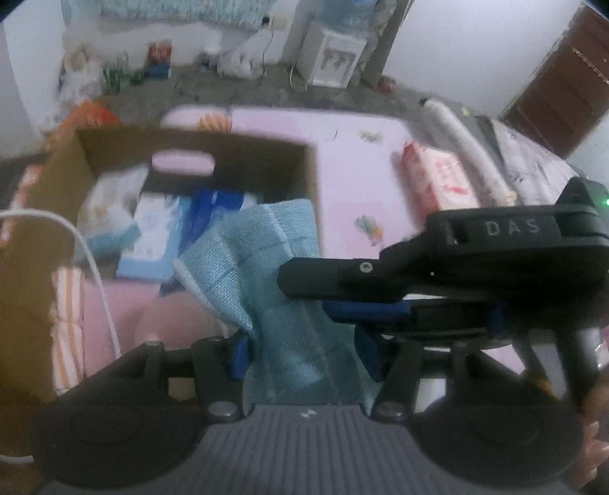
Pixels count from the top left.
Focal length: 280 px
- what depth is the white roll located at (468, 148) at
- about 46.2 cm
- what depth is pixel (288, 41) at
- about 129.8 cm
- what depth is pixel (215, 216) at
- about 28.3 cm
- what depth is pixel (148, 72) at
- about 110.4 cm
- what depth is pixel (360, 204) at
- about 41.4 cm
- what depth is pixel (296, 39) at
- about 129.2 cm
